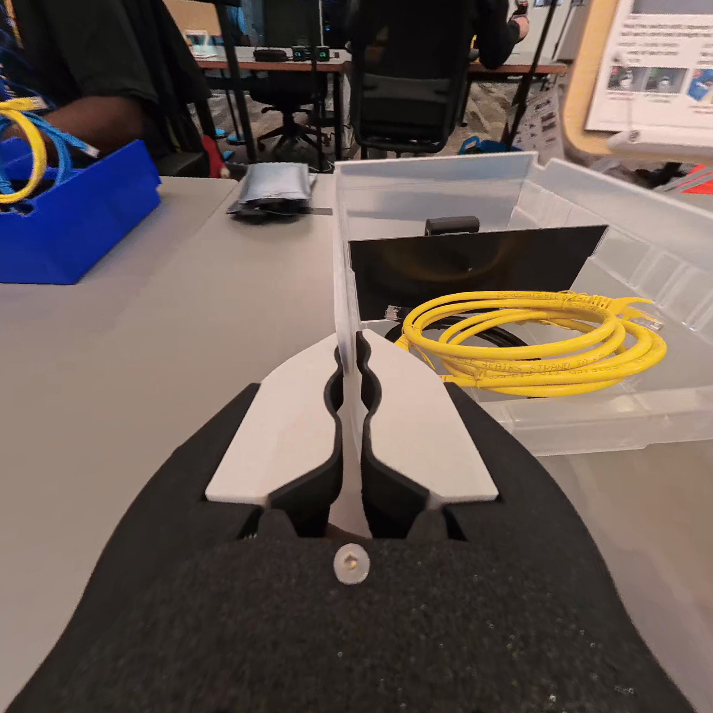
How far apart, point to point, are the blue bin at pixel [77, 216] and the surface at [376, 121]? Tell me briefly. ~158.5 cm
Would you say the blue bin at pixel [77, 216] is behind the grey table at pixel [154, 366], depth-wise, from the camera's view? yes
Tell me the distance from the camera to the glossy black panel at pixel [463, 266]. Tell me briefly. Depth: 24.1 cm.
